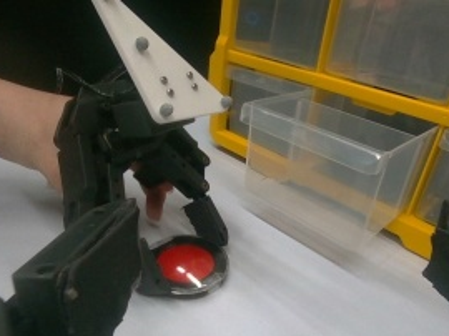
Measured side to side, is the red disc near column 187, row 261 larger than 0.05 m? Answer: No.
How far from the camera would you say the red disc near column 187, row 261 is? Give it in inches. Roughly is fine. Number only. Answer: 10
